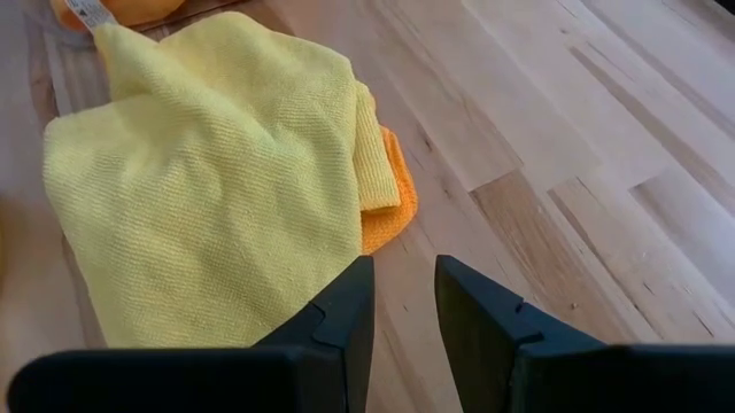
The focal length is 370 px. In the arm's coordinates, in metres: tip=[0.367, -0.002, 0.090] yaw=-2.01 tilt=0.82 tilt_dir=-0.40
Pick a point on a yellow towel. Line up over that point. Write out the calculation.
Yellow towel: pixel (204, 182)
Where the gripper would land: (402, 326)
Offset right in the image ~ -0.091 m
Offset up in the image ~ 0.055 m
Image right, in the arm's axes = (cos(yaw), sin(yaw)) = (cos(-2.01), sin(-2.01)) = (-0.425, -0.905)
Image up, in the arm's axes = (-sin(yaw), cos(yaw)) = (0.905, -0.425)
Move = offset right * image right + offset up * image up = -0.091 * (-0.425, -0.905) + 0.055 * (0.905, -0.425) = (0.088, 0.059) m
New position = tip + move = (0.367, -0.002) + (0.088, 0.059) = (0.455, 0.057) m
Length of the move = sqrt(0.088**2 + 0.059**2) = 0.106 m
Lined up before moving (within 0.02 m)? 0.106 >= 0.02, so no
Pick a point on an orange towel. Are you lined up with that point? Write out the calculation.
Orange towel: pixel (386, 221)
Where the gripper would land: (402, 326)
Offset right in the image ~ -0.008 m
Offset up in the image ~ 0.052 m
Image right, in the arm's axes = (cos(yaw), sin(yaw)) = (cos(-2.01), sin(-2.01)) = (-0.425, -0.905)
Image up, in the arm's axes = (-sin(yaw), cos(yaw)) = (0.905, -0.425)
Move = offset right * image right + offset up * image up = -0.008 * (-0.425, -0.905) + 0.052 * (0.905, -0.425) = (0.050, -0.015) m
New position = tip + move = (0.367, -0.002) + (0.050, -0.015) = (0.417, -0.017) m
Length of the move = sqrt(0.050**2 + (-0.015)**2) = 0.052 m
Lined up (within 0.02 m)? 0.052 >= 0.02, so no
